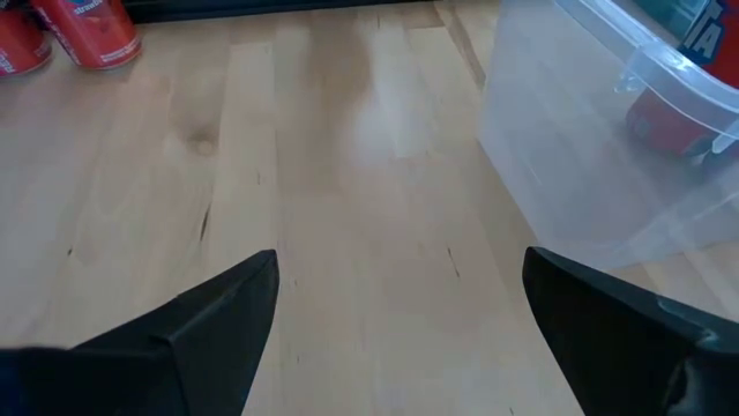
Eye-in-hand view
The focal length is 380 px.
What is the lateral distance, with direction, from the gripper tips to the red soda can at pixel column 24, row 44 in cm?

left: 33.0cm

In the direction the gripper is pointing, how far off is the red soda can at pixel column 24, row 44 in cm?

28.1cm

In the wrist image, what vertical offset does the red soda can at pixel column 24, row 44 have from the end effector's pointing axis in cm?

up: 7.7cm

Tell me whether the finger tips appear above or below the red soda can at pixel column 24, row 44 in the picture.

below

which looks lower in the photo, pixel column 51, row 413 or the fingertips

pixel column 51, row 413

